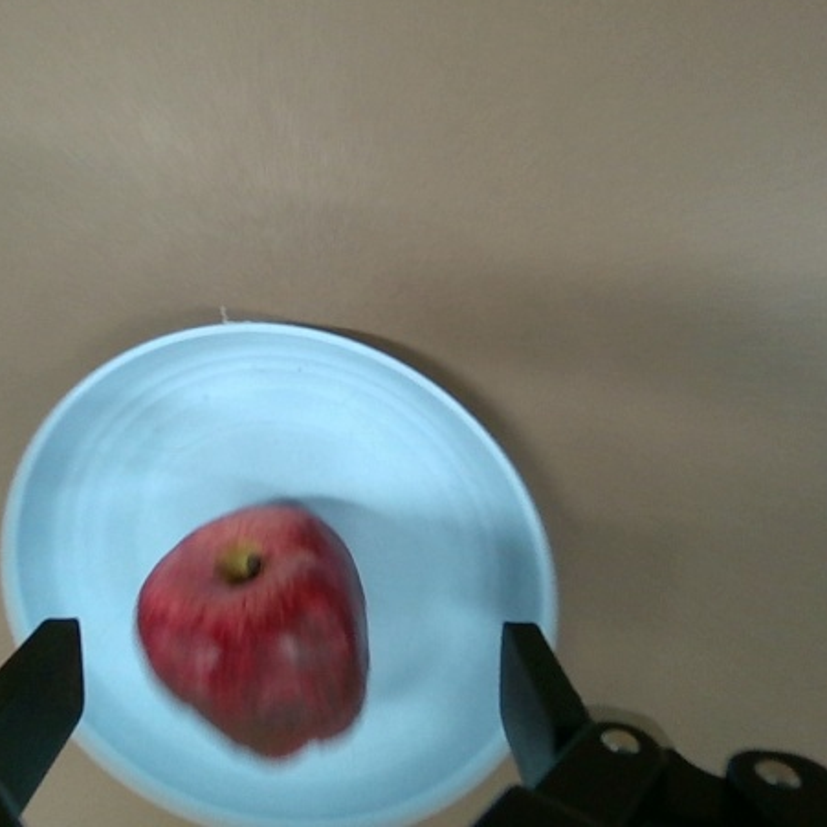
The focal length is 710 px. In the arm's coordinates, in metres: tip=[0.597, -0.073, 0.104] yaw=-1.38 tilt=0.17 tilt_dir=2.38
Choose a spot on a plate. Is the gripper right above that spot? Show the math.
Plate: at (202, 404)
Spot straight below the gripper: (326, 567)
Gap right in the image ≈ -0.051 m
Gap up in the image ≈ 0.040 m
Image right, in the arm's axes = (cos(yaw), sin(yaw)) = (cos(-1.38), sin(-1.38)) = (0.190, -0.982)
Image up, in the arm's axes = (-sin(yaw), cos(yaw)) = (0.982, 0.190)
Move = gap right × image right + gap up × image up = -0.051 × (0.190, -0.982) + 0.040 × (0.982, 0.190) = (0.030, 0.058) m
Goal = tip + move = (0.597, -0.073) + (0.030, 0.058) = (0.627, -0.015) m
Length of the move = √(0.030² + 0.058²) = 0.065 m
Lined up (within 0.02 m)? 0.065 ≥ 0.02, so no
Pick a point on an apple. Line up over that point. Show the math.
Apple: at (257, 624)
Spot straight below the gripper: (326, 567)
Gap right in the image ≈ -0.017 m
Gap up in the image ≈ -0.010 m
Image right, in the arm's axes = (cos(yaw), sin(yaw)) = (cos(-1.38), sin(-1.38)) = (0.190, -0.982)
Image up, in the arm's axes = (-sin(yaw), cos(yaw)) = (0.982, 0.190)
Move = gap right × image right + gap up × image up = -0.017 × (0.190, -0.982) + (-0.010) × (0.982, 0.190) = (-0.013, 0.015) m
Goal = tip + move = (0.597, -0.073) + (-0.013, 0.015) = (0.584, -0.058) m
Length of the move = √((-0.013)² + 0.015²) = 0.01985 m
Lined up already (within 0.02 m)? 0.01985 < 0.02, so yes
